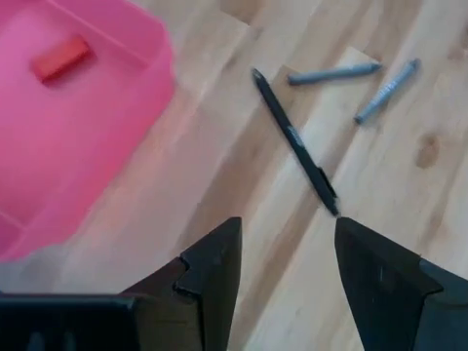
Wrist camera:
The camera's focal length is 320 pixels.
<question>What does the red eraser measure lengthwise (m)? Use a full sentence.</question>
<answer>Based on the photo, the length of the red eraser is estimated at 0.050 meters.</answer>
<question>Wider than 0.01 meters? I mean the red eraser. (Y/N)</question>
<answer>Y</answer>
<question>Find the depth of the pink bin. Measure in m. Use a full sentence.</question>
<answer>The picture puts the pink bin at a depth of 0.254 meters.</answer>
<question>Camera-to-red eraser range (m)? Use a full sentence.</question>
<answer>The estimated depth of the red eraser from the camera is 0.265 meters.</answer>
<question>Measure the straight-line distance from the red eraser near (x=61, y=57) to the pink bin near (x=10, y=166). Measure in m. Use a full sentence.</question>
<answer>The direct distance between the red eraser and the pink bin works out to 0.100 meters.</answer>
